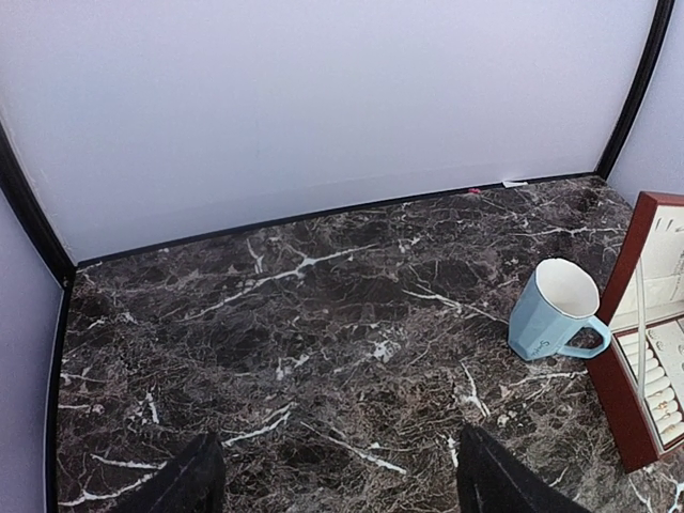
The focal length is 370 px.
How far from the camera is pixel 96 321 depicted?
16.27 inches

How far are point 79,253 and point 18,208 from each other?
0.446 feet

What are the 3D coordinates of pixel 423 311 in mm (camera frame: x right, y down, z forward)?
(113, 67, 445)

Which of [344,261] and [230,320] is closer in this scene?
[230,320]

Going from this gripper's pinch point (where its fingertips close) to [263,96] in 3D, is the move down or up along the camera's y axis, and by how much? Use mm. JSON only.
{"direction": "up", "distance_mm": 259}

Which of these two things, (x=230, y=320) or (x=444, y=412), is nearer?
(x=444, y=412)

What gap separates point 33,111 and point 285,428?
483mm

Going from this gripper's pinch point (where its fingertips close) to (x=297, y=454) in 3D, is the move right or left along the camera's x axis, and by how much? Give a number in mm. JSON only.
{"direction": "left", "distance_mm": 37}

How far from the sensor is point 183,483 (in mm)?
65

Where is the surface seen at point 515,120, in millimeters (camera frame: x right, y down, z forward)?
(333, -250, 580)

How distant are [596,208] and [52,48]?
0.95 metres

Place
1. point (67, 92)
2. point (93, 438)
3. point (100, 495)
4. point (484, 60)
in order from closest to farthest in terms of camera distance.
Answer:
1. point (100, 495)
2. point (93, 438)
3. point (67, 92)
4. point (484, 60)

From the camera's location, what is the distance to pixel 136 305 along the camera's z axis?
1.430 feet

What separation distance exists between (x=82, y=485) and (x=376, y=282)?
16.99 inches

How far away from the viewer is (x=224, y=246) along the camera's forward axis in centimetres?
51.5

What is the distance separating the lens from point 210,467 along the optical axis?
0.08 meters

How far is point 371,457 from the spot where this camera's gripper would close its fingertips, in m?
0.27

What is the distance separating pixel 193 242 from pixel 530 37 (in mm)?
630

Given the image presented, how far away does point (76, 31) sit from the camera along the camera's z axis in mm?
288

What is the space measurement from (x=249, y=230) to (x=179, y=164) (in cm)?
14.5

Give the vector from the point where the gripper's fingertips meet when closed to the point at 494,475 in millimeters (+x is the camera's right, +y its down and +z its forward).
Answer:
(33, -6, -26)

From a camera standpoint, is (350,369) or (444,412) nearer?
(444,412)

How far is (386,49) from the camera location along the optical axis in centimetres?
43.1

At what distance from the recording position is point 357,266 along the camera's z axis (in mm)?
495

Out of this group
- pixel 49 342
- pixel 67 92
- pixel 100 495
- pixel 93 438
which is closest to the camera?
pixel 100 495

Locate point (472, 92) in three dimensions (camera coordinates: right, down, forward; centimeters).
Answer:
(22.4, -26.4, 51.7)

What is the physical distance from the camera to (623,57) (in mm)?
528
